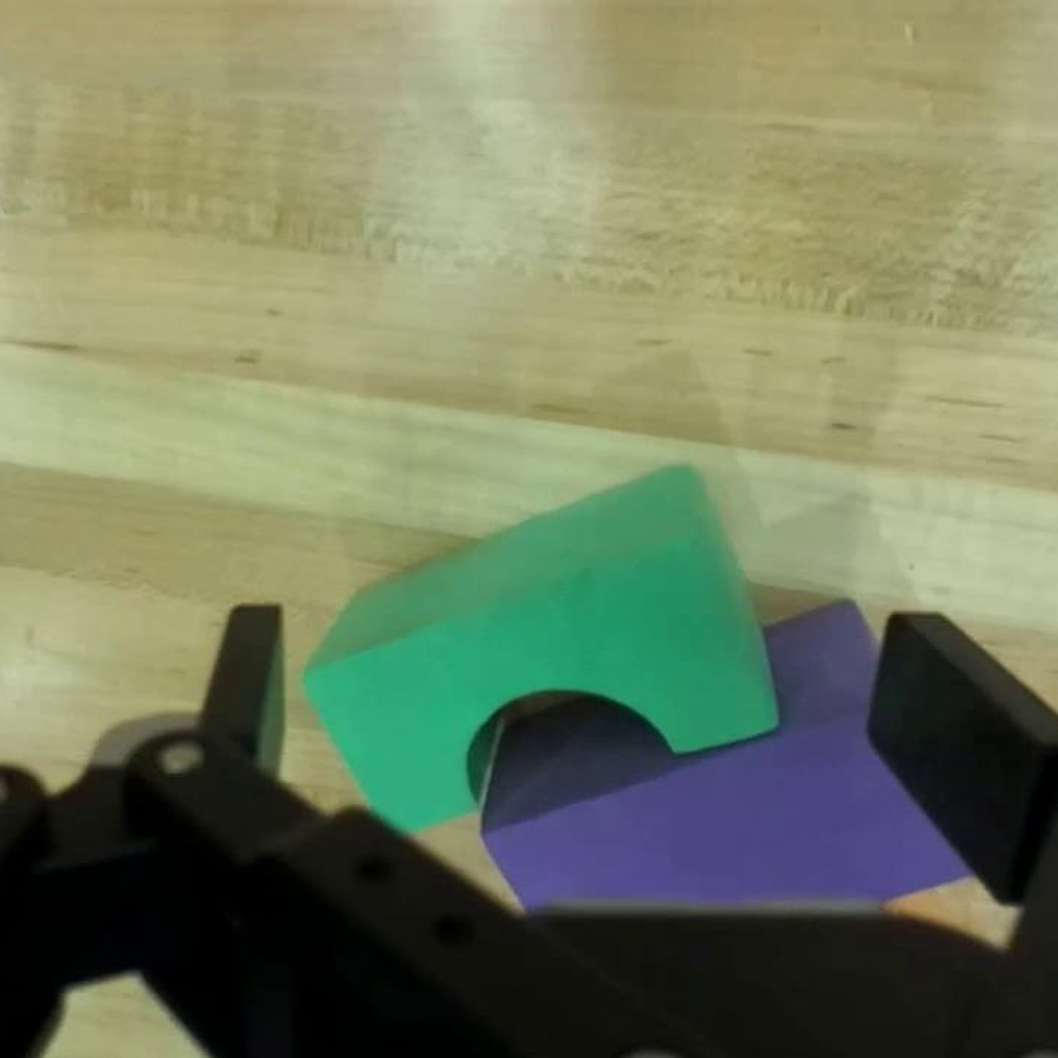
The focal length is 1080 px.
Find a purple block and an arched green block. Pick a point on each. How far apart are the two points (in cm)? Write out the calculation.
Purple block: pixel (773, 817), depth ≈ 18.0 cm
Arched green block: pixel (590, 603), depth ≈ 17.7 cm
Gap across the image ≈ 4.7 cm
Depth gap = 18.0 - 17.7 = 0.3 cm
Total distance = √(gap across the image² + depth gap²) = √(4.7² + 0.3²) = 4.7 cm
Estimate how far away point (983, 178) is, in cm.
17.4
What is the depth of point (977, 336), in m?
0.183
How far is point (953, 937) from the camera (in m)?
0.092
